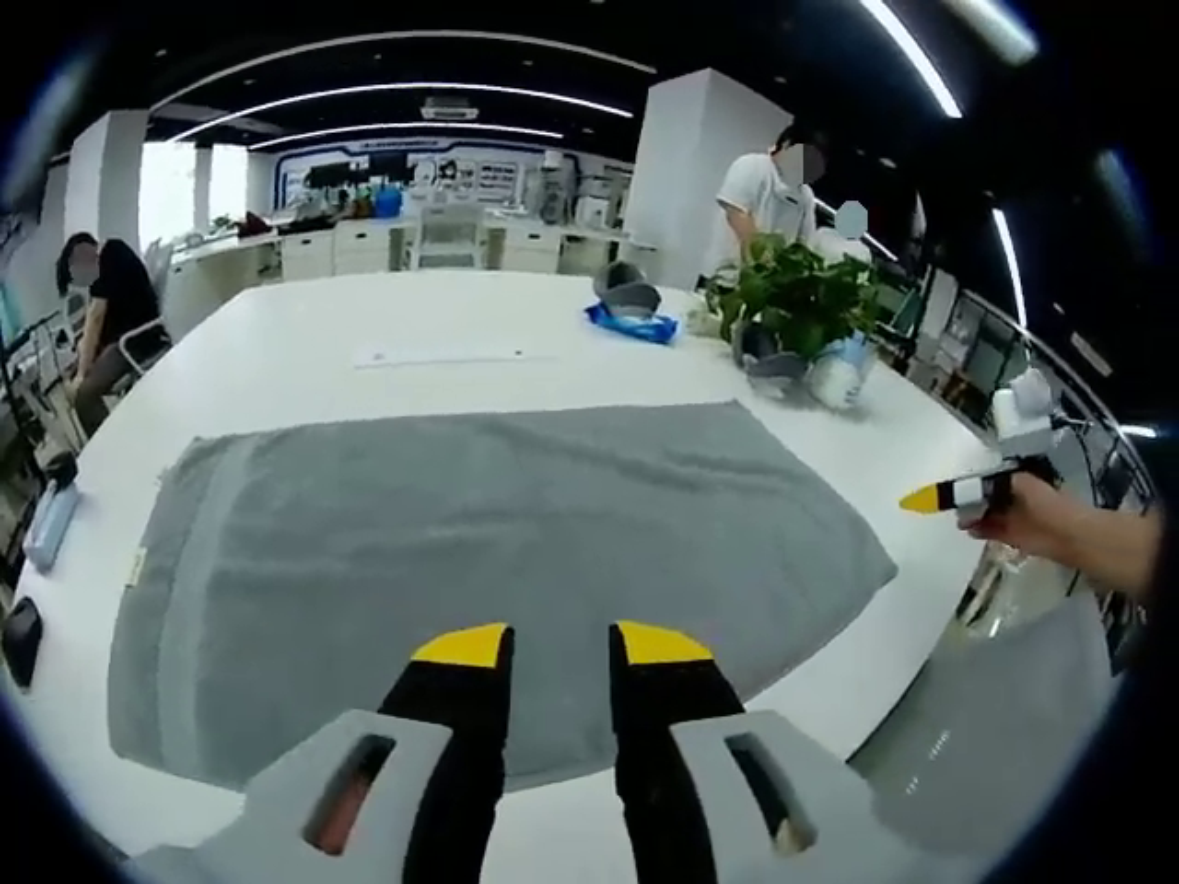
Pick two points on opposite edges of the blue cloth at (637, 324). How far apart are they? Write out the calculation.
True span ≈ 17.6 cm
Edges: (585, 314), (676, 333)
Span in the image = √((676 − 585)² + (333 − 314)²) = 93 px
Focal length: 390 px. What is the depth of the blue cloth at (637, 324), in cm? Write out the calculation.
Depth = focal length × true span ÷ span in the image = 390 × 17.6 ÷ 93 = 73.8 cm
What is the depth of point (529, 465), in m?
0.350
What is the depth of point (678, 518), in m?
0.323
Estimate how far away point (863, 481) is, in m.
0.439
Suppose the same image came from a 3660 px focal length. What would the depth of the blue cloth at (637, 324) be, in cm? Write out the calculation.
Depth = focal length × true span ÷ span in the image = 3660 × 17.6 ÷ 93 = 692.6 cm
